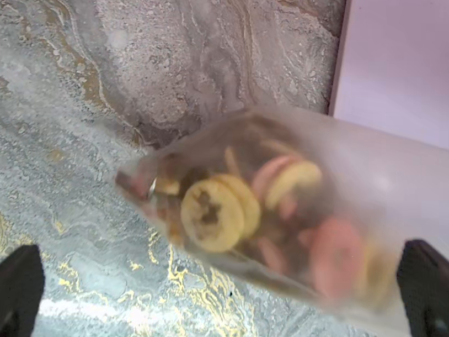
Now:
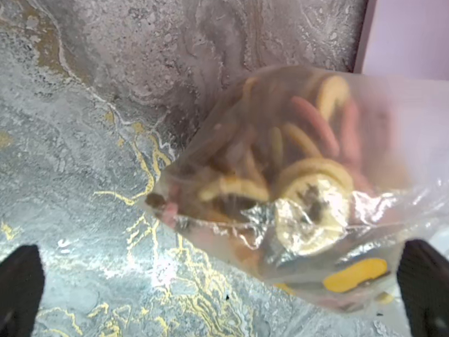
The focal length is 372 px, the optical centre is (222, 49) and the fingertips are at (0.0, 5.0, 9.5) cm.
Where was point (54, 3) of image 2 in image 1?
[96, 53]
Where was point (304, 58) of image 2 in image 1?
[288, 92]
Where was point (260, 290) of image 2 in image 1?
[258, 290]
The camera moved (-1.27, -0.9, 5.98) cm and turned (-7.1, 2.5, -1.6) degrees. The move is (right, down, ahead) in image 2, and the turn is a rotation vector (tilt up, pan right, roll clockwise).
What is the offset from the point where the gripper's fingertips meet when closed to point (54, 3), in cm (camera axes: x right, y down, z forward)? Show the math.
Same point in image 1: (96, 53)
Lens distortion: small
With the camera's turn undone = (96, 53) rotated by (7.1, -2.5, 1.6) degrees = (77, 3)
Shift in x = 77 − 54 = 23 px
Pixels from centre = 77 − 222 = -145 px
Depth = (focal length × move right − pixels from centre × move ahead) ÷ shift = (372 × (-1.27) − (-145) × 5.98) ÷ 23 = (-472.44 − (-867.1)) ÷ 23 = 394.66 ÷ 23 = 17.2 cm
Right of the camera = (x − centre x) × depth ÷ focal length = (54 − 222) × 17.2 ÷ 372 = -7.8 cm
Down from the camera = (y − centre y) × depth ÷ focal length = (3 − 49) × 17.2 ÷ 372 = -2.1 cm
From the fingertips = (right, down, depth) − fingertips = (-7.8, -2.1, 17.2) − (0.0, 5.0, 9.5) = (-7.8, -7.1, 7.7) cm
Between the fingers? no
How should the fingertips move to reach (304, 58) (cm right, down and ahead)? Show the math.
Same point in image 1: (288, 92)
Lens distortion: small
With the camera's turn undone = (288, 92) rotated by (7.1, -2.5, 1.6) degrees = (270, 47)
Shift in x = 270 − 304 = -34 px
Pixels from centre = 270 − 222 = 48 px
Depth = (focal length × move right − pixels from centre × move ahead) ÷ shift = (372 × (-1.27) − 48 × 5.98) ÷ (-34) = (-472.44 − 287.04) ÷ (-34) = -759.48 ÷ (-34) = 22.3 cm
Right of the camera = (x − centre x) × depth ÷ focal length = (304 − 222) × 22.3 ÷ 372 = 4.9 cm
Down from the camera = (y − centre y) × depth ÷ focal length = (58 − 49) × 22.3 ÷ 372 = 0.5 cm
From the fingertips = (right, down, depth) − fingertips = (4.9, 0.5, 22.3) − (0.0, 5.0, 9.5) = (4.9, -4.5, 12.8) cm
Between the fingers? no
